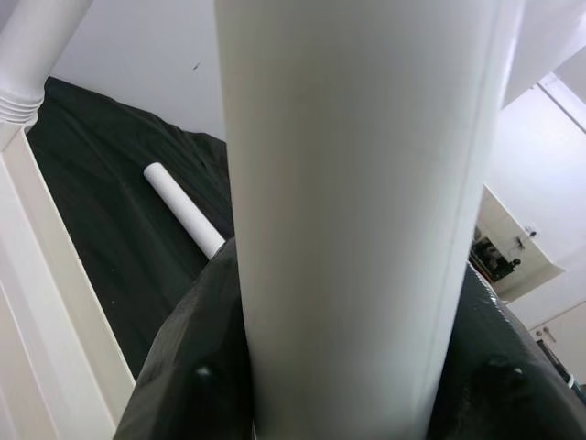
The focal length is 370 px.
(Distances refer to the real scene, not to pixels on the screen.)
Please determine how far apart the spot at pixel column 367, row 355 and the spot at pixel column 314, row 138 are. 32 mm
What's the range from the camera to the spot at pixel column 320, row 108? 52 mm
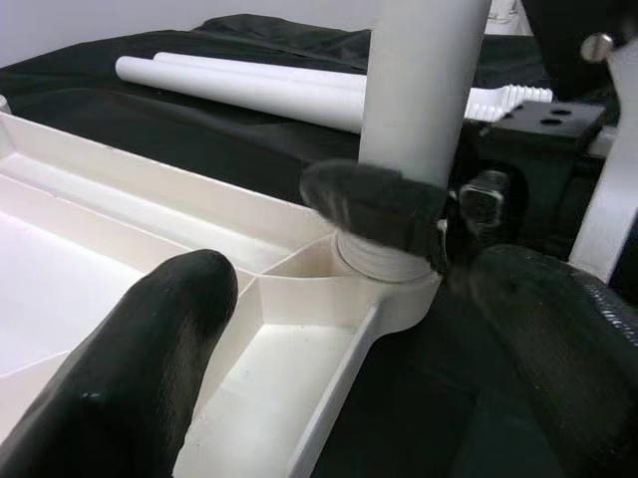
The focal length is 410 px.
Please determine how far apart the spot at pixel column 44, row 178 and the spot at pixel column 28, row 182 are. 10 mm
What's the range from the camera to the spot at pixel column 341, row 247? 184 mm
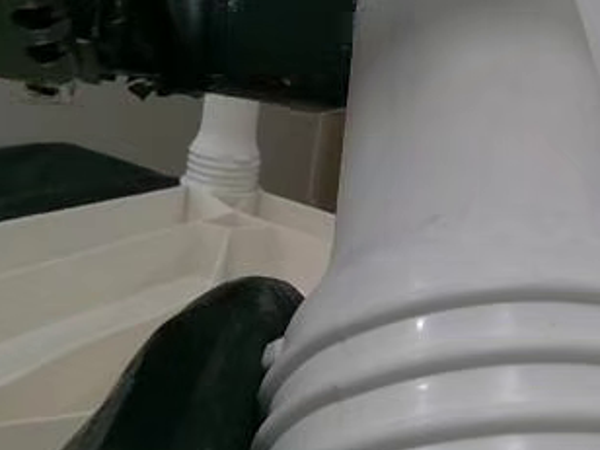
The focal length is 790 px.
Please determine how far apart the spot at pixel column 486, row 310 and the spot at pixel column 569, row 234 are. 12 mm
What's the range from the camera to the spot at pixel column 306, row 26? 131 mm
